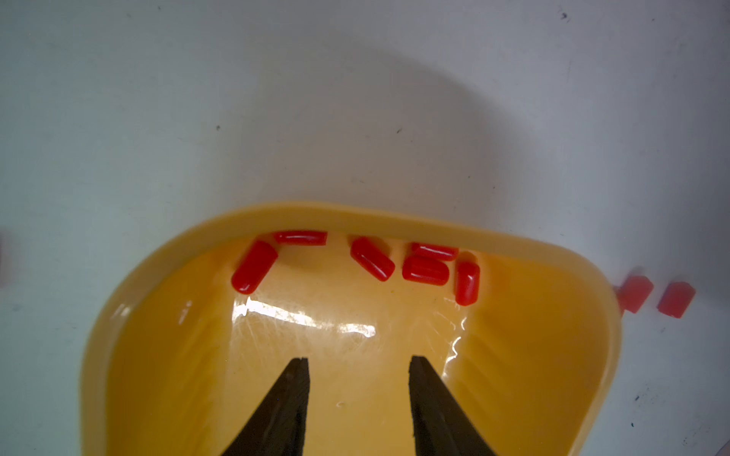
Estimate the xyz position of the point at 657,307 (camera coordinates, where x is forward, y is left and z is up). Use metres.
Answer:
(0.186, -0.216, -0.056)

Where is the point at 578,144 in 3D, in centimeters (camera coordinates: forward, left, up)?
(14.0, -11.9, 4.1)

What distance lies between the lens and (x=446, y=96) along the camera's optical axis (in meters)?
0.121

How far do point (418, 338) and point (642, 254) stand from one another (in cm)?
16.1

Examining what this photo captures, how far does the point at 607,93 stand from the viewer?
0.445 ft

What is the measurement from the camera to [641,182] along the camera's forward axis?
0.154 meters

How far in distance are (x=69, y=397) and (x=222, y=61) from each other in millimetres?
165

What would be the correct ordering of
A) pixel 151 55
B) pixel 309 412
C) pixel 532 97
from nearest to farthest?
pixel 151 55 < pixel 532 97 < pixel 309 412

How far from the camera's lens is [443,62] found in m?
0.117

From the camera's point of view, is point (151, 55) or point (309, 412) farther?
point (309, 412)

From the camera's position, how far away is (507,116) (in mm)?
128

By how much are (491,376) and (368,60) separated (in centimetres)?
16.2

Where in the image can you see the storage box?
[356, 215]

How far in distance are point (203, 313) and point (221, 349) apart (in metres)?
0.026

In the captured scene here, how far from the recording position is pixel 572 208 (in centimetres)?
14.9

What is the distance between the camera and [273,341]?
134 mm

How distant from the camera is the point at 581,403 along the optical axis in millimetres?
101

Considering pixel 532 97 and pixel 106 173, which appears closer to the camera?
pixel 106 173
